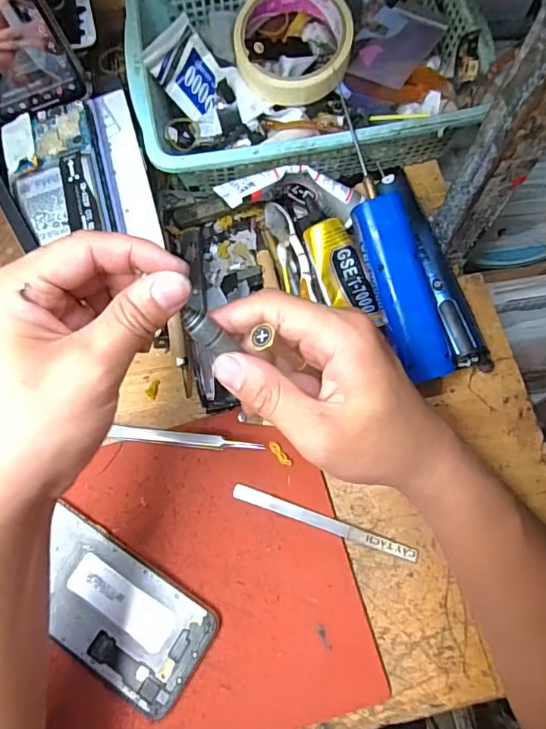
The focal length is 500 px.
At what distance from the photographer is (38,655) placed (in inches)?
9.77

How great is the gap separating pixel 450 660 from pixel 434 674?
1.3cm

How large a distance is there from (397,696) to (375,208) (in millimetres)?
316

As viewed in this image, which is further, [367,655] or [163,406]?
[163,406]

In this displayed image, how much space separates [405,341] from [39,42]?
0.324 meters

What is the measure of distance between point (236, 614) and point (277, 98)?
0.380 meters

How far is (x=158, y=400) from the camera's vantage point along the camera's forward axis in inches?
15.09

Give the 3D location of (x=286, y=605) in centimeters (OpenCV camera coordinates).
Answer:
(0.9, 15.8, 33.3)

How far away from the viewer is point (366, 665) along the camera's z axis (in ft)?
1.062

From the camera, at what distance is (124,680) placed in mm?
318

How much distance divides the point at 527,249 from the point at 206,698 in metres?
0.486

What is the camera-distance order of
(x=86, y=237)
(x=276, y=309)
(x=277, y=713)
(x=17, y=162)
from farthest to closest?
(x=17, y=162), (x=277, y=713), (x=276, y=309), (x=86, y=237)

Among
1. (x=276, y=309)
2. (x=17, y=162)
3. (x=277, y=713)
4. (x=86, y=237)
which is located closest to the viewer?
(x=86, y=237)

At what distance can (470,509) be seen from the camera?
10.04 inches

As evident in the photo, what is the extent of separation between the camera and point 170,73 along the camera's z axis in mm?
392

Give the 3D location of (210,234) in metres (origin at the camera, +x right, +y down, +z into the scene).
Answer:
(-0.052, -0.108, 0.415)

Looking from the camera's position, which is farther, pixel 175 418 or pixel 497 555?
pixel 175 418

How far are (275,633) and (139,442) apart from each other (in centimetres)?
15.8

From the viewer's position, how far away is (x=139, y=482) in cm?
36.0

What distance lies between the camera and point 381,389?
0.239m

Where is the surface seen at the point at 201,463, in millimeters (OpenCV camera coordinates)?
(-52, 71, 363)

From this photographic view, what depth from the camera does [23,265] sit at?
20.7 centimetres

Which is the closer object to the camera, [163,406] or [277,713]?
[277,713]
